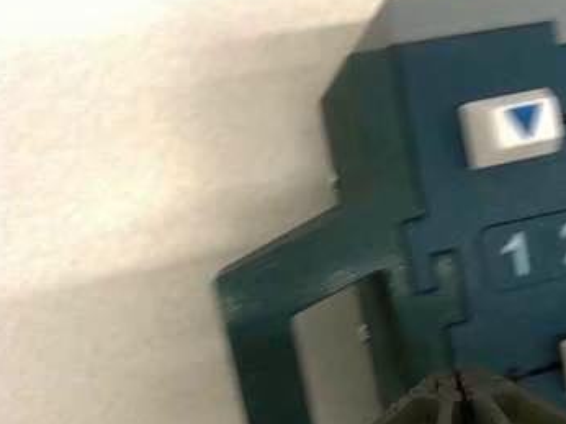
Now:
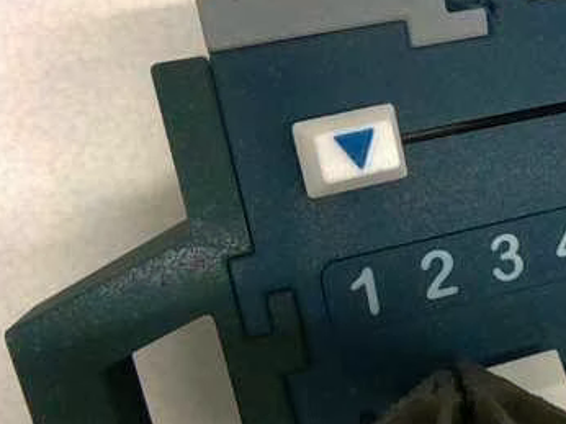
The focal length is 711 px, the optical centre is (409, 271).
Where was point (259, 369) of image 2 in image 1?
[424, 321]
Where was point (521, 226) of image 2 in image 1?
out of view
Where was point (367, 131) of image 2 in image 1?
[533, 106]
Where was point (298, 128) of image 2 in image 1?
[469, 107]
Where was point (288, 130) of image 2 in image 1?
[456, 111]
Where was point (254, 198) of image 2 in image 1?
[426, 169]
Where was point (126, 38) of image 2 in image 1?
[270, 56]
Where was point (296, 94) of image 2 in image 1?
[464, 80]
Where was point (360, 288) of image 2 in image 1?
[511, 252]
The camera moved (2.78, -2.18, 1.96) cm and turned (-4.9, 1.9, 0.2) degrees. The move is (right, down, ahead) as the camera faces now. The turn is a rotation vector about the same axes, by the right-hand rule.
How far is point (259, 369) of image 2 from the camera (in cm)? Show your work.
In image 1: (424, 321)
Lens distortion: small
Without the rotation = (424, 321) rotated by (4.9, -1.9, -0.2) degrees = (400, 260)
Shift in x = 400 - 259 = 141 px
Pixels from centre = 400 - 409 = -9 px
Depth = (focal length × move right - pixels from centre × move ahead) / shift = (711 × 2.78 - (-9) × 1.96) / 141 = (1976.58 - (-17.64)) / 141 = 1994.22 / 141 = 14.1 cm
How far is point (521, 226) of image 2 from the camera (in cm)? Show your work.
In image 1: out of view, so can't triangulate
Depth ≈ 14.7 cm
